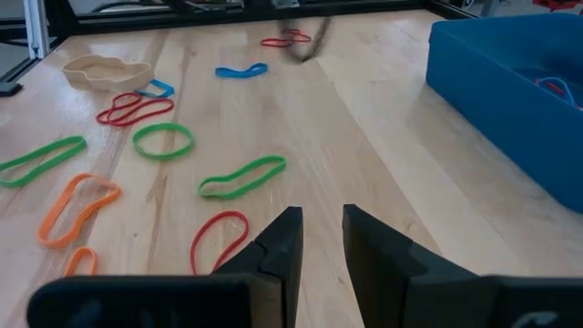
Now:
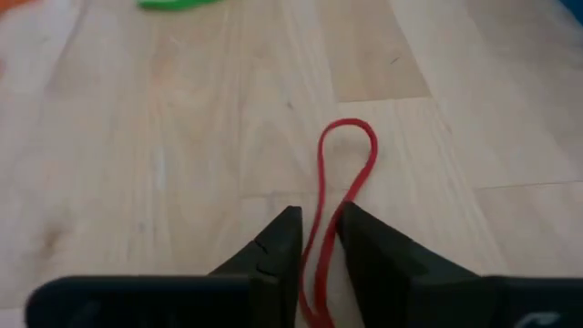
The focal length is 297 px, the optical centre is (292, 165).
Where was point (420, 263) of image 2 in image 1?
on the gripper
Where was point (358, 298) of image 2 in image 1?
on the gripper
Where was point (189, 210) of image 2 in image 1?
out of view
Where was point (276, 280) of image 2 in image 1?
on the gripper
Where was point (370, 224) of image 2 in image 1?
on the gripper
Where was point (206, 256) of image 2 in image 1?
out of view
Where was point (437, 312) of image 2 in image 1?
on the gripper
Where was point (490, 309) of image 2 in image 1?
on the gripper
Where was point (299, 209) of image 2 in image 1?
on the gripper
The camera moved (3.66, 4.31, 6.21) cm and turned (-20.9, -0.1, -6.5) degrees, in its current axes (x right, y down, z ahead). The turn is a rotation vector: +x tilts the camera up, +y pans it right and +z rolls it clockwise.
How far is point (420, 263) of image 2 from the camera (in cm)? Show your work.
Match in image 1: it moves with the camera, so can't triangulate
Estimated depth ≈ 6.3 cm
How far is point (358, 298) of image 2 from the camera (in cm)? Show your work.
Match in image 1: it moves with the camera, so can't triangulate
Estimated depth ≈ 9.3 cm
